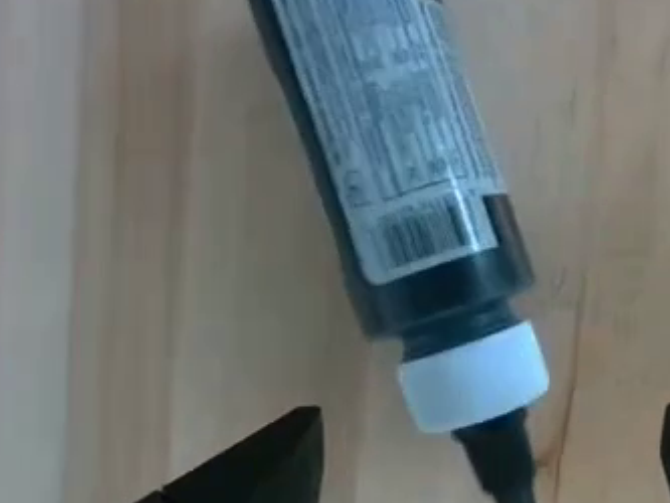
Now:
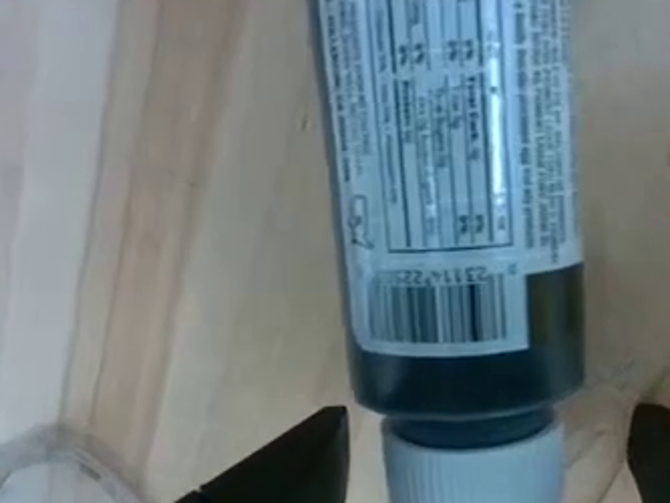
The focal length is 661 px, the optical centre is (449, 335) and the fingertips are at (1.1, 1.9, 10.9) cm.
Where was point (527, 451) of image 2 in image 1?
[510, 334]
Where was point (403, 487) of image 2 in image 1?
[418, 395]
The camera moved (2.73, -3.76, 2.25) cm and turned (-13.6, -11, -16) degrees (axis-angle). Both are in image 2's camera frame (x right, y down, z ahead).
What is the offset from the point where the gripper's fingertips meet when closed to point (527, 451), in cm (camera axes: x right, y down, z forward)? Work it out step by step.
Match in image 1: (510, 334)
Lens distortion: small
Corrected for the turn = (510, 334) rotated by (13.6, 11, 16) degrees = (665, 209)
Shift in y = 209 - 451 = -242 px
Pixels from centre = 209 - 335 = -126 px
Depth = (focal length · move down - pixels from centre · move ahead) / shift = (661 · (-3.76) - (-126) · 2.25) / (-242) = (-2485.36 - (-283.5)) / (-242) = -2201.86 / (-242) = 9.1 cm
Right of the camera = (x - centre x) · depth / focal length = (527 - 449) · 9.1 / 661 = 1.1 cm
Down from the camera = (y - centre y) · depth / focal length = (451 - 335) · 9.1 / 661 = 1.6 cm
Offset = (right, down, depth) - fingertips = (1.1, 1.6, 9.1) - (1.1, 1.9, 10.9) = (0.0, -0.3, -1.8) cm
Between the fingers? yes
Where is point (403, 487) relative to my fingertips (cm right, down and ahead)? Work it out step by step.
Match in image 1: (418, 395)
Lens distortion: small
Corrected for the turn = (418, 395) rotated by (13.6, 11, 16) degrees = (551, 246)
Shift in y = 246 - 487 = -241 px
Pixels from centre = 246 - 335 = -89 px
Depth = (focal length · move down - pixels from centre · move ahead) / shift = (661 · (-3.76) - (-89) · 2.25) / (-241) = (-2485.36 - (-200.25)) / (-241) = -2285.11 / (-241) = 9.5 cm
Right of the camera = (x - centre x) · depth / focal length = (403 - 449) · 9.5 / 661 = -0.7 cm
Down from the camera = (y - centre y) · depth / focal length = (487 - 335) · 9.5 / 661 = 2.2 cm
Offset = (right, down, depth) - fingertips = (-0.7, 2.2, 9.5) - (1.1, 1.9, 10.9) = (-1.8, 0.3, -1.4) cm
Between the fingers? yes
